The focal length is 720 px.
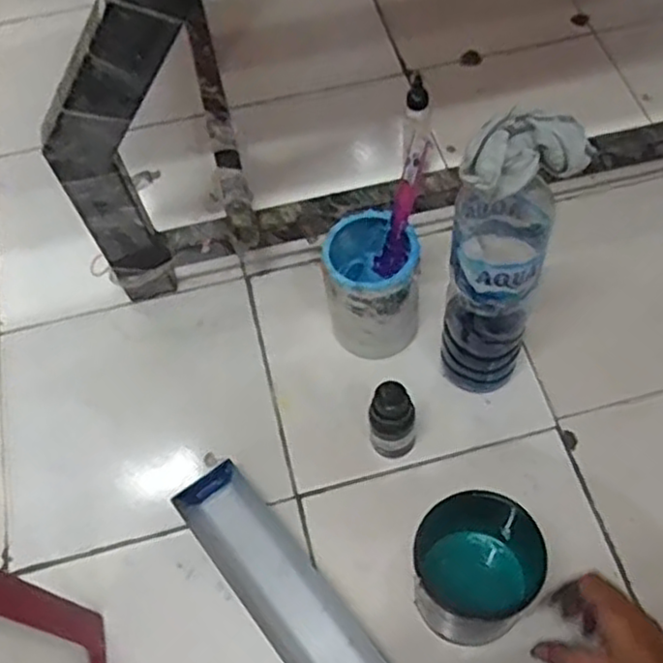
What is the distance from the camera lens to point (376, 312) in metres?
0.749

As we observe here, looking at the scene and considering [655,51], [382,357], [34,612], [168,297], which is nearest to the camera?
[34,612]

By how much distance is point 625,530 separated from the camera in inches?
27.49

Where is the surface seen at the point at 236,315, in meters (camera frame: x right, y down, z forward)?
(-0.112, -0.017, 0.880)

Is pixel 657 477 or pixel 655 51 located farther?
pixel 655 51

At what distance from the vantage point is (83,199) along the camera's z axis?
755mm

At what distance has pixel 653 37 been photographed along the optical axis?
1072 millimetres

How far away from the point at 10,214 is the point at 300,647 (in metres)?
0.663

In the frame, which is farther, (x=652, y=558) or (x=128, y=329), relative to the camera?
(x=128, y=329)

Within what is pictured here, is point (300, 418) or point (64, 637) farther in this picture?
point (300, 418)

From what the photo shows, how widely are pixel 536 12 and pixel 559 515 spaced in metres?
0.814

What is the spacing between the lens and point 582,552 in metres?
0.676

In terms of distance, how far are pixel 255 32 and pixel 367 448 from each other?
2.246 feet

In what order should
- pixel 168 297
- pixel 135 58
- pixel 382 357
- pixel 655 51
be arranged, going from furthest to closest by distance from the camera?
pixel 655 51 > pixel 168 297 > pixel 382 357 > pixel 135 58

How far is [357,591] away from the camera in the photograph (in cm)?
68.4

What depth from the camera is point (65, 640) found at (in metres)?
0.598

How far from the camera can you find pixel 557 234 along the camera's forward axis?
919mm

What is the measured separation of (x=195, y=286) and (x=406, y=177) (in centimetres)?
32.5

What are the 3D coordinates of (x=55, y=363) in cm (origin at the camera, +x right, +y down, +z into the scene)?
(-31.9, 4.0, 86.7)

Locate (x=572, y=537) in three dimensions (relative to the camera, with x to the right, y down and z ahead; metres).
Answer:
(0.242, 0.207, 0.688)

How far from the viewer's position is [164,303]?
90.0cm

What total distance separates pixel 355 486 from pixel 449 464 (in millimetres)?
102

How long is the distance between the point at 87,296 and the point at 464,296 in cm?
48.1
